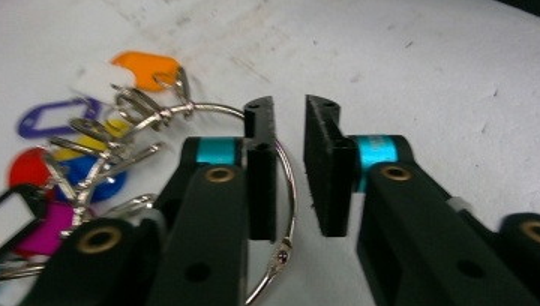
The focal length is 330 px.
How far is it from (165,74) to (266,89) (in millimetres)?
54

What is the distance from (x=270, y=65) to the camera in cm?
16.1

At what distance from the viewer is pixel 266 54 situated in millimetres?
166

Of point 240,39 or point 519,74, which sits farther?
point 240,39

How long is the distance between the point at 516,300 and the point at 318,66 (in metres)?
0.128

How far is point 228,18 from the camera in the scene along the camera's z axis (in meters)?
0.185

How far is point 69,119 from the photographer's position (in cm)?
16.4

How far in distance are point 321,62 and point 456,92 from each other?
0.196 ft

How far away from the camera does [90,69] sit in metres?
0.182

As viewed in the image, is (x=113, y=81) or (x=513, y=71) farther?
(x=113, y=81)

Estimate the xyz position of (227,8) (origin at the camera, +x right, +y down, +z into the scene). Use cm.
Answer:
(-2.6, -8.6, 19.0)

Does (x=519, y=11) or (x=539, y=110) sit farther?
(x=519, y=11)

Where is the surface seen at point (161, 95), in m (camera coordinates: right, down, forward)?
(-0.055, -0.029, 0.163)

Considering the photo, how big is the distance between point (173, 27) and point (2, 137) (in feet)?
0.360

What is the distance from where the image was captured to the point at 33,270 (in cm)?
12.0

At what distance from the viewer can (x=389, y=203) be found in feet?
0.210

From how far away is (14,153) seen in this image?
0.527 feet
